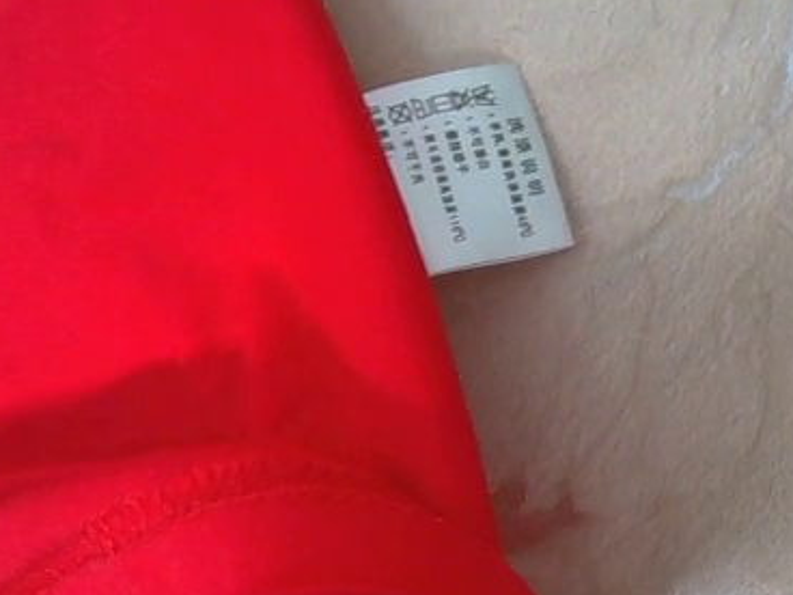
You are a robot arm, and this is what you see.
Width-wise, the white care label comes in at 25 millimetres.
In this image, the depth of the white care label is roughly 132 millimetres.
